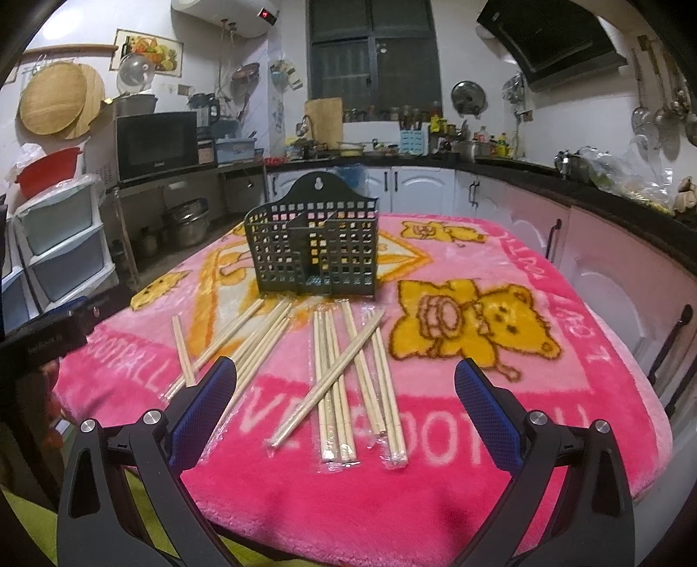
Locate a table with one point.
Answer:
(610,393)

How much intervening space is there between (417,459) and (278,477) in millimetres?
97

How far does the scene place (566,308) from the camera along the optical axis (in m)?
0.291

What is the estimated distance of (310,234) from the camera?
13.55 inches

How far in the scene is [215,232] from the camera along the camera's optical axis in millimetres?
1344

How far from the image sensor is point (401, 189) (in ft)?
5.205

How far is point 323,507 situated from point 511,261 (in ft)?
1.657

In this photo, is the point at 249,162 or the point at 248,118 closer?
the point at 249,162

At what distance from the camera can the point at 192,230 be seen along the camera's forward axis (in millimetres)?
1085

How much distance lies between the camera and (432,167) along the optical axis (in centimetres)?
148.4

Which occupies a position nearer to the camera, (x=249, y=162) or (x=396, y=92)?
(x=249, y=162)

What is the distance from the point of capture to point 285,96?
6.119 ft

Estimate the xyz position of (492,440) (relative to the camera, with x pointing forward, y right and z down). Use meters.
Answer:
(0.069, 0.049, 0.052)

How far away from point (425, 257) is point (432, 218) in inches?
12.28

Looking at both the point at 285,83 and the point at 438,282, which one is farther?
the point at 285,83

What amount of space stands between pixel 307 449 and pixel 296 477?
25 mm

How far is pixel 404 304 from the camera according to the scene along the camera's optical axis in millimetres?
341

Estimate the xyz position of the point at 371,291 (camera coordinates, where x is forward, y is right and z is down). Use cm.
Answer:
(35.5, 3.4, 0.6)
